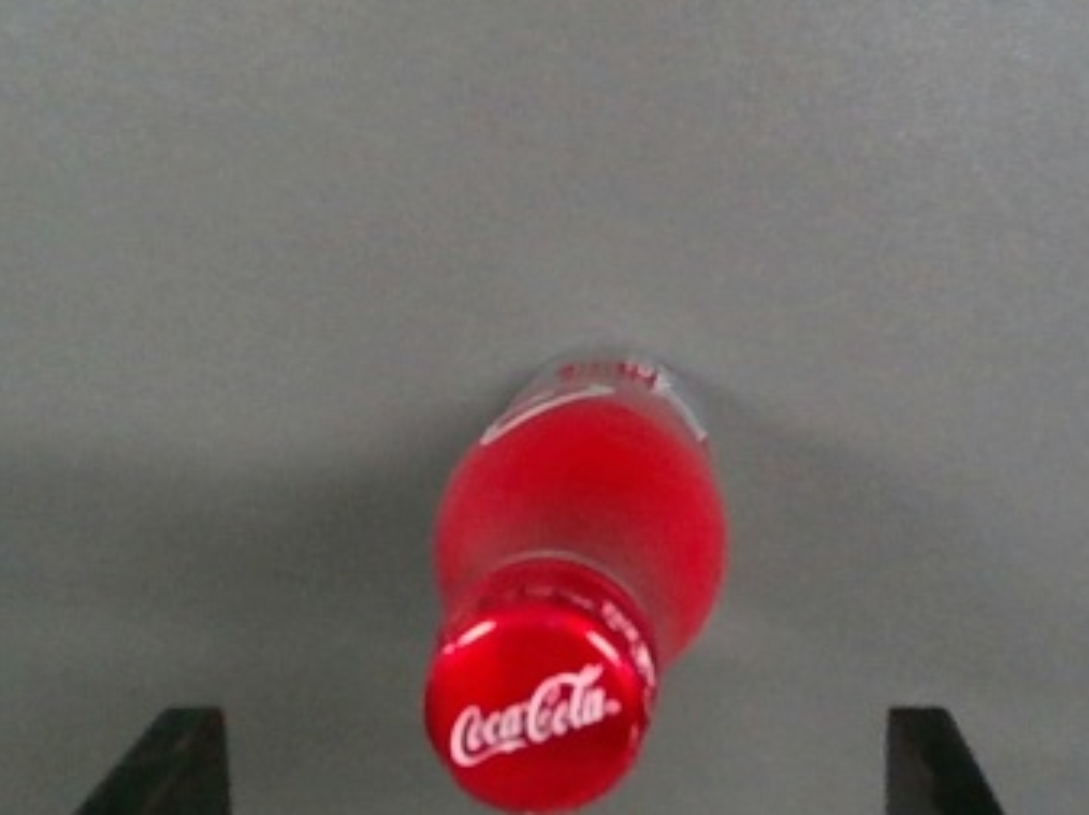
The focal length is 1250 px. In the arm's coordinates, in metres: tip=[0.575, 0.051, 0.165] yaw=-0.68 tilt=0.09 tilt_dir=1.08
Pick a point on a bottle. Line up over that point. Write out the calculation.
Bottle: pixel (568, 591)
Going straight down, the gripper lands at: (542, 740)
Offset right in the picture ~ 0.004 m
Offset up in the picture ~ 0.020 m
Picture right, in the arm's axes = (cos(yaw), sin(yaw)) = (cos(-0.68), sin(-0.68)) = (0.778, -0.629)
Picture up, in the arm's axes = (-sin(yaw), cos(yaw)) = (0.629, 0.778)
Move = offset right * picture right + offset up * picture up = 0.004 * (0.778, -0.629) + 0.020 * (0.629, 0.778) = (0.016, 0.013) m
Goal = tip + move = (0.575, 0.051) + (0.016, 0.013) = (0.591, 0.064) m
Distance to move = sqrt(0.016**2 + 0.013**2) = 0.021 m
Already lined up (within 0.02 m)? 0.021 >= 0.02, so no
